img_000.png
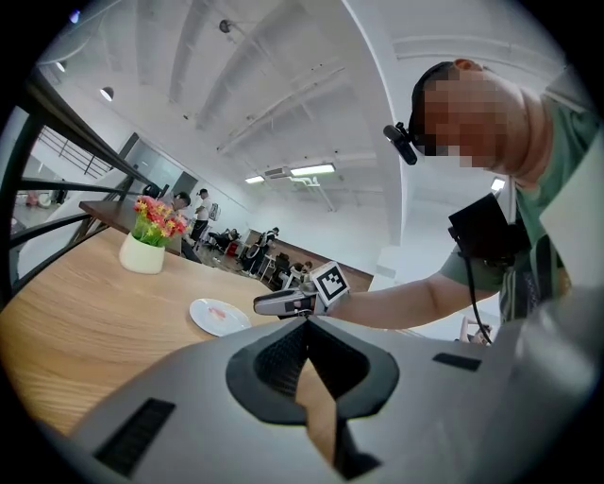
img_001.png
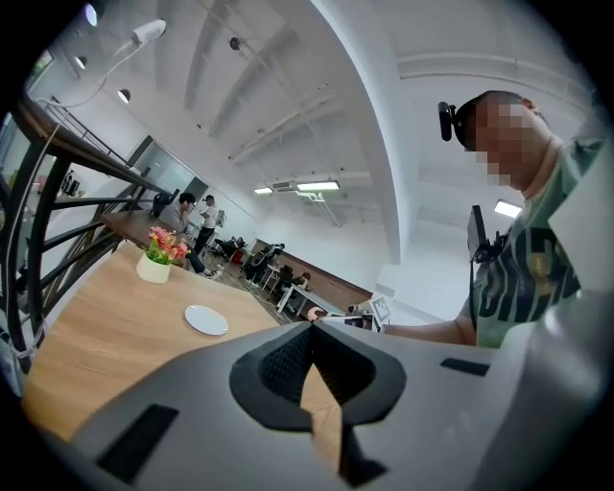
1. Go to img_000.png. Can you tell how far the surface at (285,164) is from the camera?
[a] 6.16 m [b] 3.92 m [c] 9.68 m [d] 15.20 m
b
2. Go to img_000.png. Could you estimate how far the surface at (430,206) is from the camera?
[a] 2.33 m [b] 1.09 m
a
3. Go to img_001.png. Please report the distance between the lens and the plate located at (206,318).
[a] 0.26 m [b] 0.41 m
b
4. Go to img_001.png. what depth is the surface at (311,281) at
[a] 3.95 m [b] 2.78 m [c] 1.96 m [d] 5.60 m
a
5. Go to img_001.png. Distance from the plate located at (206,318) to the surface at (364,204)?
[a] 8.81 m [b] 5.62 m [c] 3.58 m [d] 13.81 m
c
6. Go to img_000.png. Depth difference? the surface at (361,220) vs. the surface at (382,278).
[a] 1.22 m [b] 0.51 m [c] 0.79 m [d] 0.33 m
c
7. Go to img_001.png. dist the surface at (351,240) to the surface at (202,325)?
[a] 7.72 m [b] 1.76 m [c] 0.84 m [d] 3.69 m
d
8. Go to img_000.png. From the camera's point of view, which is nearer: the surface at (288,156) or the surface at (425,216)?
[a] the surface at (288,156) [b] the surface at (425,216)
b
